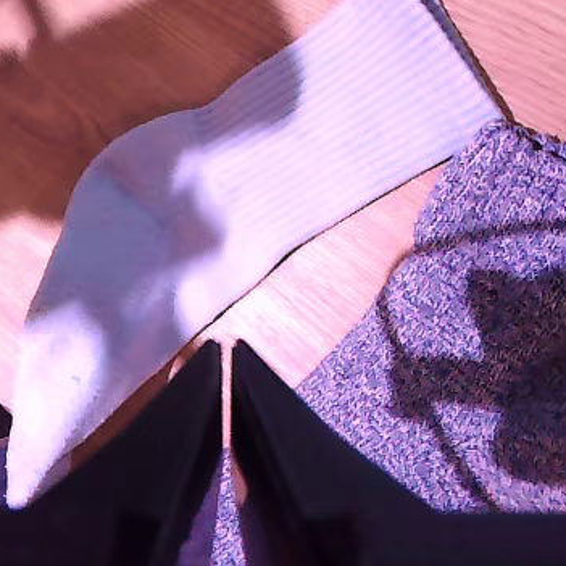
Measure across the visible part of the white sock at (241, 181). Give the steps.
Real span ≈ 19.9 cm
Opposite edges: (19, 363), (446, 16)
Apparent span = √((446 - 19)² + (363 - 16)²) = 550 px
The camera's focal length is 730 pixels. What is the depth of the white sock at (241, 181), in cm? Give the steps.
Depth = focal length × real span / apparent span = 730 × 19.9 / 550 = 26.4 cm
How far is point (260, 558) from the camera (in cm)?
9.8
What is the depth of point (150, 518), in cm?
7.0
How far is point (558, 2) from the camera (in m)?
0.25
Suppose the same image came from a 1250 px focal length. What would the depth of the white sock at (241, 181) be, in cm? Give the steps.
Depth = focal length × real span / apparent span = 1250 × 19.9 / 550 = 45.2 cm
